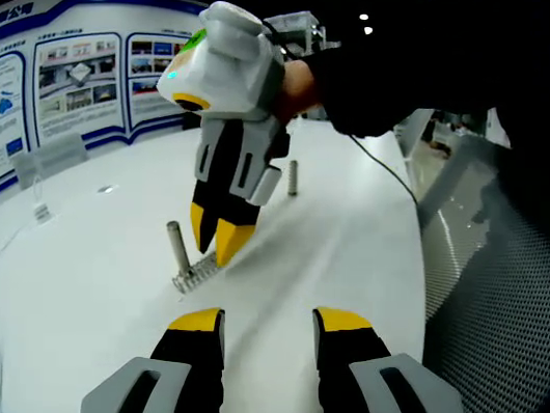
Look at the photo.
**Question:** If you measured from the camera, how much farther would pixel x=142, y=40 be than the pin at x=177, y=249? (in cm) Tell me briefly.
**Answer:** It's 132.9cm deeper.

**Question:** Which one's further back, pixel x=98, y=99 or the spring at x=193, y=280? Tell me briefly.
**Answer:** Pixel x=98, y=99.

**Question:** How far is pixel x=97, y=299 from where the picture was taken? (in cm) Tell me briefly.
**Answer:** It's about 14.8cm away.

